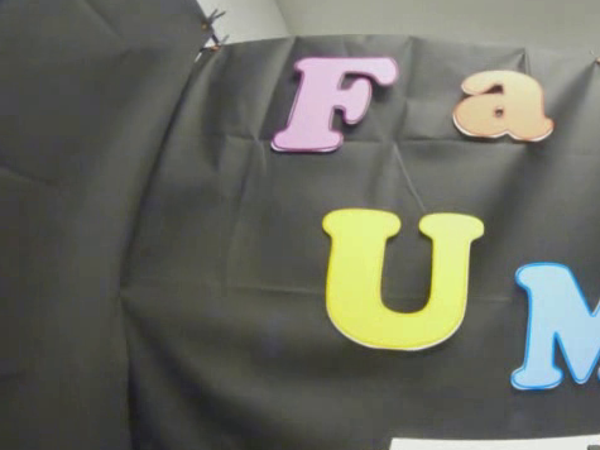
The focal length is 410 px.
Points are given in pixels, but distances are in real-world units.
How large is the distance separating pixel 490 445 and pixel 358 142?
82.4 centimetres

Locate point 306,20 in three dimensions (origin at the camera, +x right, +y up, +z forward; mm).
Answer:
(-140, 1727, 2756)

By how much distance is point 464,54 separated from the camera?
1031 mm

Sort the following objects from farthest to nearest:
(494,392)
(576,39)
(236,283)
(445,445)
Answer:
(576,39)
(236,283)
(494,392)
(445,445)

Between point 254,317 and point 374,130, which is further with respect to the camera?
point 374,130

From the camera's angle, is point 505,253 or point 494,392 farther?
point 505,253

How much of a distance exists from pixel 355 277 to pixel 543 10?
2.351 metres

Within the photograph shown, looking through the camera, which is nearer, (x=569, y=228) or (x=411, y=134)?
(x=569, y=228)

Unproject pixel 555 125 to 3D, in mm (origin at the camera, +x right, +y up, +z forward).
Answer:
(623, 317, 864)

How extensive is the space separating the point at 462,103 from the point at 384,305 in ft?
2.037

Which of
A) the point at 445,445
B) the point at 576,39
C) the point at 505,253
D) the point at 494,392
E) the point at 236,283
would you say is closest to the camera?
the point at 445,445

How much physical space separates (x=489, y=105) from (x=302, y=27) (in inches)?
94.48

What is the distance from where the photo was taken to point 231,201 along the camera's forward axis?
995mm

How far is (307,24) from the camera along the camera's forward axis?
9.156 ft

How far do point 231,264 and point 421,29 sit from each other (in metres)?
2.416

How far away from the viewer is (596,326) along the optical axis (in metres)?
0.662

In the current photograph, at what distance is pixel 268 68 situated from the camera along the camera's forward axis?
113.9cm

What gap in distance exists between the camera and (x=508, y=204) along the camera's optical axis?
2.722ft

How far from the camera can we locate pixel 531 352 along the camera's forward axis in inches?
27.34

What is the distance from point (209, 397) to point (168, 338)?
175 millimetres

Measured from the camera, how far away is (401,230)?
2.869ft

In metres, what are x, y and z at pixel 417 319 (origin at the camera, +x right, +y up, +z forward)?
(0.236, -0.220, 0.783)

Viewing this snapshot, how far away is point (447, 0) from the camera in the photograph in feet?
7.111
